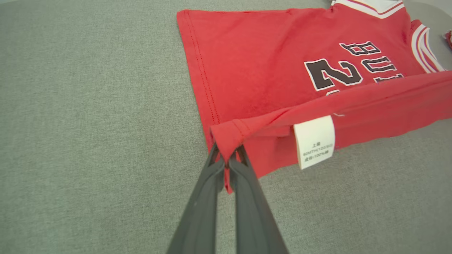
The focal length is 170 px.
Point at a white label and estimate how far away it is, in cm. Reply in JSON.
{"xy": [314, 140], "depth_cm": 10.9}
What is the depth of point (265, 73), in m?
0.20
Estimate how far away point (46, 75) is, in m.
0.18
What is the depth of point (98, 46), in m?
0.19
